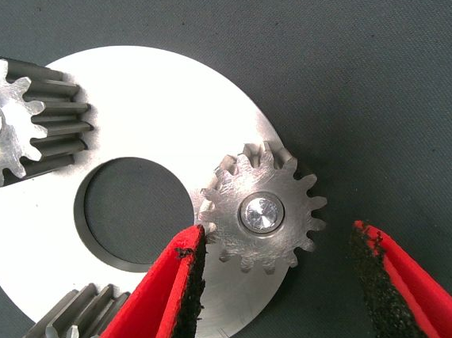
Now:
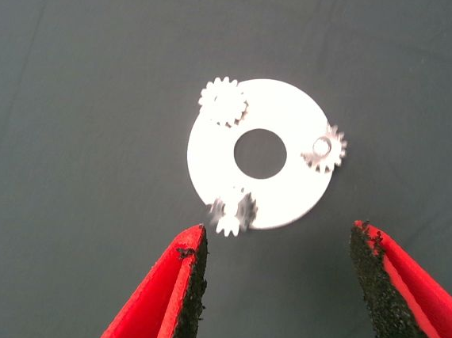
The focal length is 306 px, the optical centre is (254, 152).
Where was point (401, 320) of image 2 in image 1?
on the gripper
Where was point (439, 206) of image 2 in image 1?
out of view
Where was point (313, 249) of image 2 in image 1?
out of view
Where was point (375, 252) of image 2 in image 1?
on the gripper
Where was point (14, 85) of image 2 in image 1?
out of view
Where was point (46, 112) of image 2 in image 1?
out of view
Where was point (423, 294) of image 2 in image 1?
on the gripper
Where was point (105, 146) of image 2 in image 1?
out of view
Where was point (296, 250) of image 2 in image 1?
out of view
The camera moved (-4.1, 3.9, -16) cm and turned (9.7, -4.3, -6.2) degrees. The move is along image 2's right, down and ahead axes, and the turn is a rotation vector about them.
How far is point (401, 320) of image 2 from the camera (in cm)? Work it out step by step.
Same point in image 1: it moves with the camera, so can't triangulate
Depth ≈ 6.6 cm
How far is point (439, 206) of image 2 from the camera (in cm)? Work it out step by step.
Same point in image 1: out of view, so can't triangulate
Depth ≈ 28.2 cm
